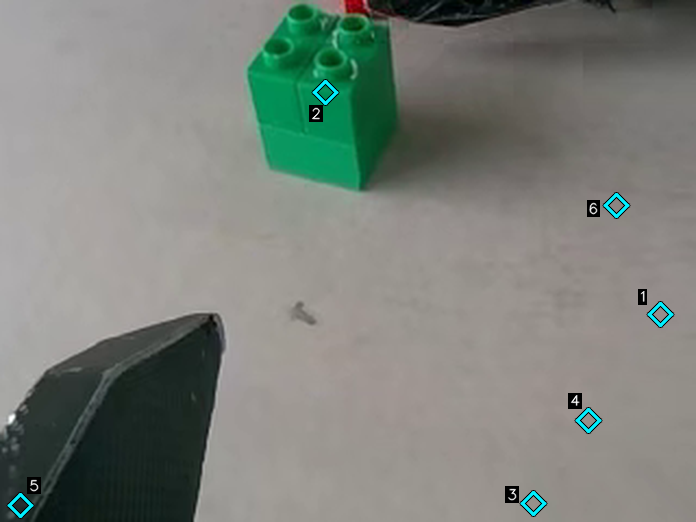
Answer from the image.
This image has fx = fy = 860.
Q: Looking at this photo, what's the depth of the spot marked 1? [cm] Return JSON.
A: {"estimate_cm": 21.9}
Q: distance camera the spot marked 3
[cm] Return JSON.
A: {"estimate_cm": 19.0}
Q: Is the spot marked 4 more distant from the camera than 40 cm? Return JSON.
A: {"estimate": false}
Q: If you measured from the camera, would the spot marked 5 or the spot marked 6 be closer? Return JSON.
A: {"estimate": "spot marked 5"}
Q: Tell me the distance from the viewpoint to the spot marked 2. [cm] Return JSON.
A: {"estimate_cm": 23.5}
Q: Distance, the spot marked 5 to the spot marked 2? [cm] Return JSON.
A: {"estimate_cm": 18.3}
